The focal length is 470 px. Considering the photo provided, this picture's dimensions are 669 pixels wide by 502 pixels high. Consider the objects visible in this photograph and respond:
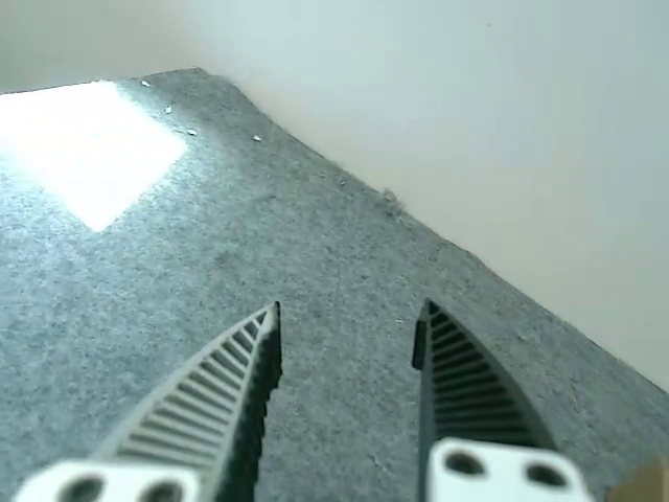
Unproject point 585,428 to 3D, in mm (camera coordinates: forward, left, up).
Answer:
(371, -197, -136)

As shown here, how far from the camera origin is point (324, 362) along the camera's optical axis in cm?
32.6

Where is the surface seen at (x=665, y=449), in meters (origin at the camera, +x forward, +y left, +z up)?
(0.386, -0.273, -0.161)

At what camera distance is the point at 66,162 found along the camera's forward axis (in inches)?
15.42

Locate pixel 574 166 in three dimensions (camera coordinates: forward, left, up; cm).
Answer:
(41.2, -20.8, 7.6)

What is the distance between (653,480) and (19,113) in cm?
56.4

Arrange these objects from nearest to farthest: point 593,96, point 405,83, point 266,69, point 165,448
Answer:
point 165,448 < point 593,96 < point 405,83 < point 266,69

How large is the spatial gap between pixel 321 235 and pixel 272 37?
0.249 m

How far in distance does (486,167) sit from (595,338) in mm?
195

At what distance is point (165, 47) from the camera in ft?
2.035

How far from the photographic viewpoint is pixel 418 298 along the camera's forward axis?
0.418 meters

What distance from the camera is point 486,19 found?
40.6cm

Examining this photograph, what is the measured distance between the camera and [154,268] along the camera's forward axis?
1.109 ft

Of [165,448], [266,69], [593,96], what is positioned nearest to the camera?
[165,448]

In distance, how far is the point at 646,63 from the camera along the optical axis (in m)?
0.359

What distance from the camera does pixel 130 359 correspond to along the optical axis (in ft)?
0.909

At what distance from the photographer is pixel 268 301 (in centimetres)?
35.1

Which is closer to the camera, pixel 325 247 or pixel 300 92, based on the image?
pixel 325 247

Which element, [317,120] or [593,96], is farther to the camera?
[317,120]

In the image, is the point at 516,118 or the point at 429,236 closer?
the point at 516,118

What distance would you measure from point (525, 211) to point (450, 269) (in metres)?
0.089

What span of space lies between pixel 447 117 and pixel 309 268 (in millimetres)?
202

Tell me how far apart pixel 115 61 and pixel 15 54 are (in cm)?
27.8
